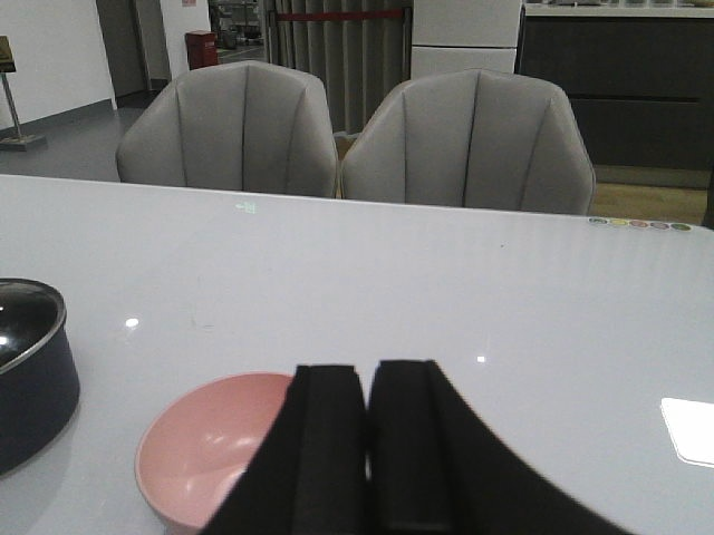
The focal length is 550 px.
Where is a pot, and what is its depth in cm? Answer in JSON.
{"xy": [38, 372], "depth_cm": 40.0}
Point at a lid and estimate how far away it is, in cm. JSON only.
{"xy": [34, 312], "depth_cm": 49.9}
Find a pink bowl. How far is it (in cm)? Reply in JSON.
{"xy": [196, 448], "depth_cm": 39.9}
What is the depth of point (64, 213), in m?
0.881
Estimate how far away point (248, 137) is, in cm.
123.2
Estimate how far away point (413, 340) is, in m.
0.557
